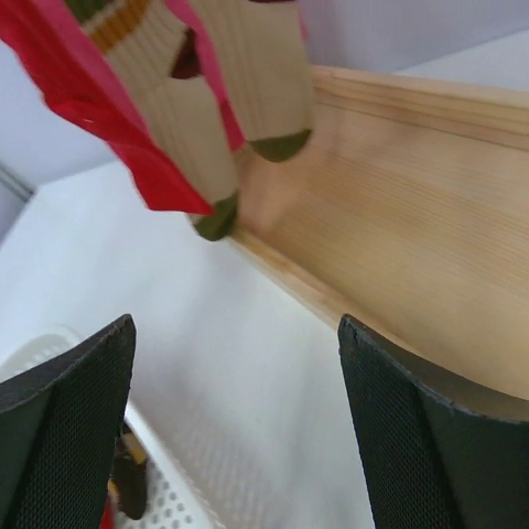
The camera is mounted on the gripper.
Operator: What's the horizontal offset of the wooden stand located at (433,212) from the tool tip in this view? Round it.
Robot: Right: 7 inches.
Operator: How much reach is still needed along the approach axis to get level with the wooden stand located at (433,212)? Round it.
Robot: ~8 inches.
